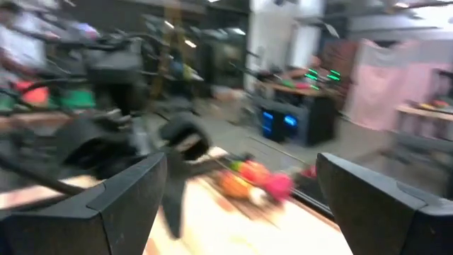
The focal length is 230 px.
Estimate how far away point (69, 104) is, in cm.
156.3
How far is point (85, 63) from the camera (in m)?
0.246
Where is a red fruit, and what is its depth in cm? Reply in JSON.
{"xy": [277, 187], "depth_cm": 63.7}
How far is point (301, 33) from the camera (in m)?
4.439
